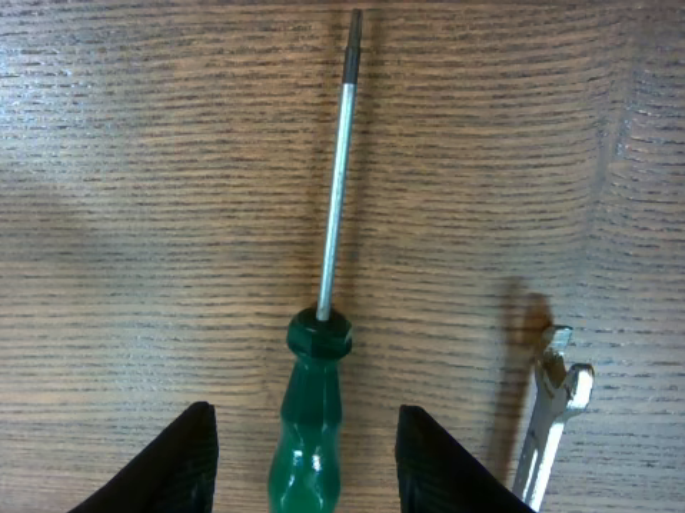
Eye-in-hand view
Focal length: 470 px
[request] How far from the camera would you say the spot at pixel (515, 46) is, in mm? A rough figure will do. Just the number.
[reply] 96
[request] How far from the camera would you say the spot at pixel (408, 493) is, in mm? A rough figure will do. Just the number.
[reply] 86
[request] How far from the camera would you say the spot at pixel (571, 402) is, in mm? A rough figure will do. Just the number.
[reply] 104
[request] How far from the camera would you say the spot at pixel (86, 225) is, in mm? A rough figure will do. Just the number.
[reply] 109
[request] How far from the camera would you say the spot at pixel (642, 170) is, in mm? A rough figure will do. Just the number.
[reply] 106
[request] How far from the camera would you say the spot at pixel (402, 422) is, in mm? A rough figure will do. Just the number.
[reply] 91
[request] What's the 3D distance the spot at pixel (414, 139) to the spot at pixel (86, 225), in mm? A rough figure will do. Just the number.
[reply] 81
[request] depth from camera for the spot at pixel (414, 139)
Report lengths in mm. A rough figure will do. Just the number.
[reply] 103
